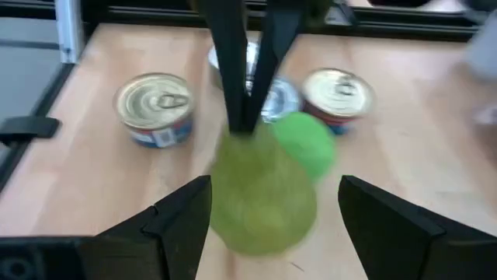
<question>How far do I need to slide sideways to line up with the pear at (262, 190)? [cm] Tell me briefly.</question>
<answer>Approximately 0.3 centimetres left.</answer>
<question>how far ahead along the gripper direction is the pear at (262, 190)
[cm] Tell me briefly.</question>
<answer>2.5 centimetres or so.</answer>
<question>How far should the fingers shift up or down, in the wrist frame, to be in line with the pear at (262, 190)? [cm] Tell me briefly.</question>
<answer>Nudge it 2.0 centimetres down.</answer>
